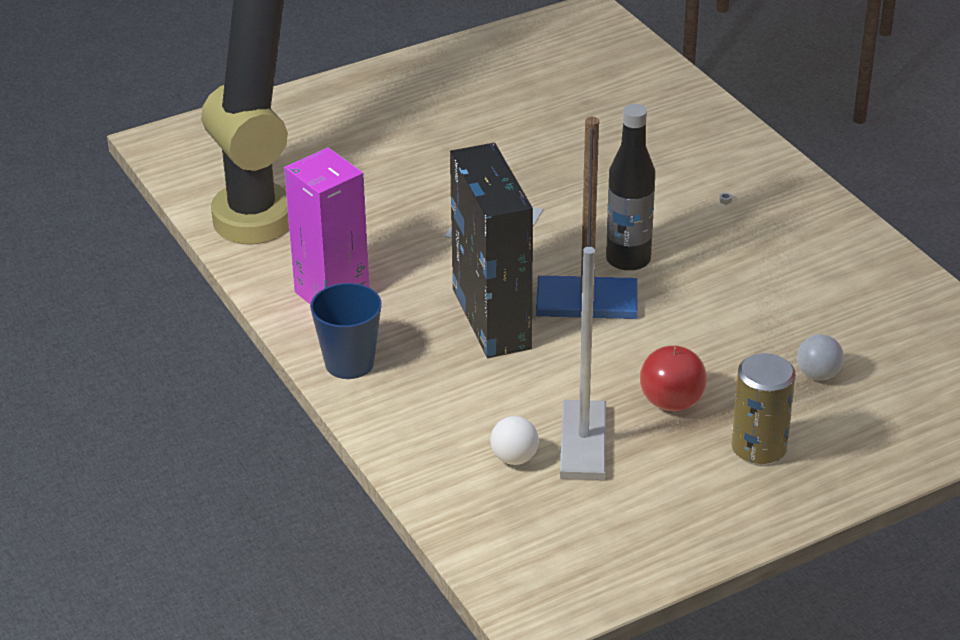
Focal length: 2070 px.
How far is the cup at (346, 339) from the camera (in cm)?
257.1
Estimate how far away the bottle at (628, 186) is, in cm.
265.5
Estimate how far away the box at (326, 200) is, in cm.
262.6
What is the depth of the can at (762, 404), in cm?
248.0
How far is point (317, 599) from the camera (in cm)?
336.5
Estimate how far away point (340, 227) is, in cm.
258.2
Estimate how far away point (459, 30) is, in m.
4.769
